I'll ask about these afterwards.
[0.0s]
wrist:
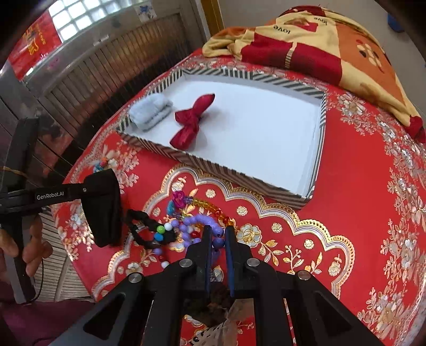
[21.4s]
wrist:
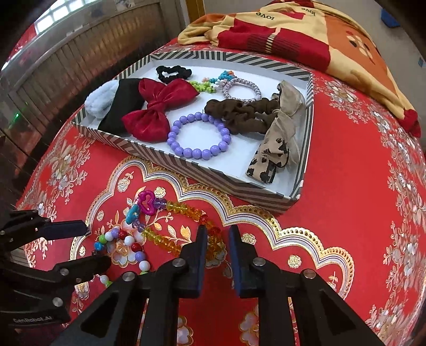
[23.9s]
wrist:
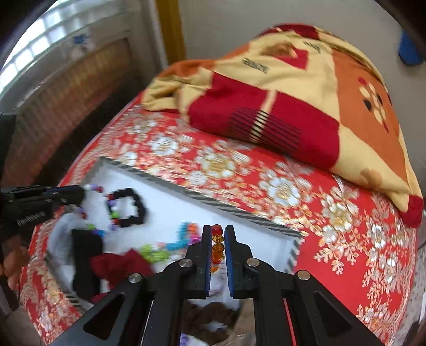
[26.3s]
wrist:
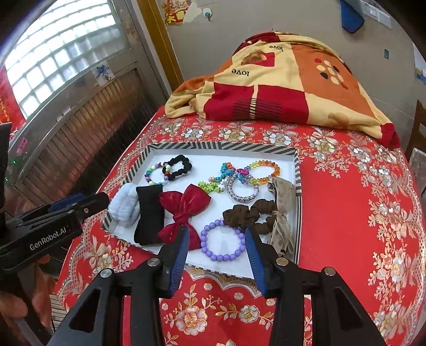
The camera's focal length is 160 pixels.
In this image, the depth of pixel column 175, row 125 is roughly 46.1 centimeters.
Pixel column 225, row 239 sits 24.0 centimeters from the camera.
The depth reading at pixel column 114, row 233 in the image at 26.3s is 27.9 centimeters.
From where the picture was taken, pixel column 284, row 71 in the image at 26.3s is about 36.2 centimeters away.
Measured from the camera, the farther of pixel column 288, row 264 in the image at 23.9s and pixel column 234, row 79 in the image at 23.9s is pixel column 234, row 79 in the image at 23.9s.
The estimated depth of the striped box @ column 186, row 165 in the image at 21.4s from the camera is 12.3 centimeters.
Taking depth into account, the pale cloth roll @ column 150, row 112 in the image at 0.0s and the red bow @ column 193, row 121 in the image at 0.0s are 10.0 centimeters apart.
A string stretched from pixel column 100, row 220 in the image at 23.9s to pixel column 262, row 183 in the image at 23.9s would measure 26.0 centimeters.
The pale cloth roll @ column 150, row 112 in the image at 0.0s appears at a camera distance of 26.6 centimeters.
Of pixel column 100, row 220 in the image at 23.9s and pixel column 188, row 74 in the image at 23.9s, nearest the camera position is pixel column 100, row 220 in the image at 23.9s.
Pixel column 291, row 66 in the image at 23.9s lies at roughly 24.1 centimeters from the camera.
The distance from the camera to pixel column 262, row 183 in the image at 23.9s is 23.7 centimeters.
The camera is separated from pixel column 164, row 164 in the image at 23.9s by 26.3 centimeters.
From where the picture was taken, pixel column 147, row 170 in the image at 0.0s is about 24.6 centimeters away.
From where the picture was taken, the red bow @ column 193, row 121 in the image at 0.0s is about 23.5 centimeters away.
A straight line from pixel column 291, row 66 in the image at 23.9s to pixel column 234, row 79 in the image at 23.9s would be 12.9 centimeters long.
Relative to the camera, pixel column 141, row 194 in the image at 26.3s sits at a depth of 27.0 centimeters.
